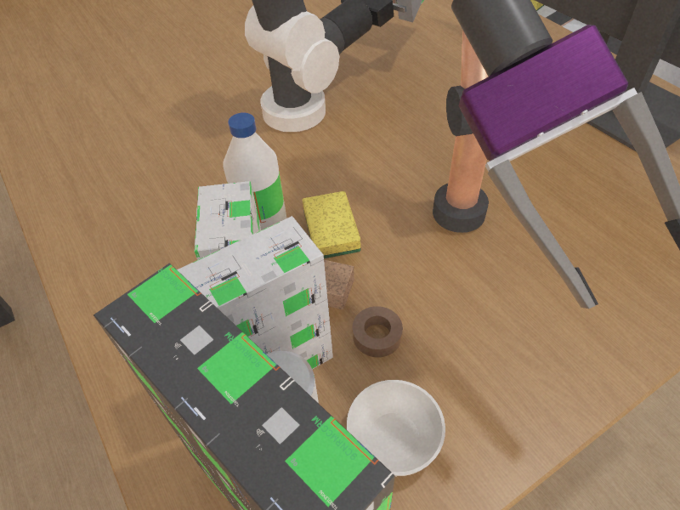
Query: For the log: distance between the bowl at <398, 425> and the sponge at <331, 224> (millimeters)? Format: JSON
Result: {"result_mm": 285}
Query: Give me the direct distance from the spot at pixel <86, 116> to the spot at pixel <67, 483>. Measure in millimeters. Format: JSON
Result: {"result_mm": 1058}
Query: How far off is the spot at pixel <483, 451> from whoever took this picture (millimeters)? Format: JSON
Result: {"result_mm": 571}
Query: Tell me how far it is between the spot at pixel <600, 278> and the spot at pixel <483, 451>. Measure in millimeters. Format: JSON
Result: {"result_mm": 291}
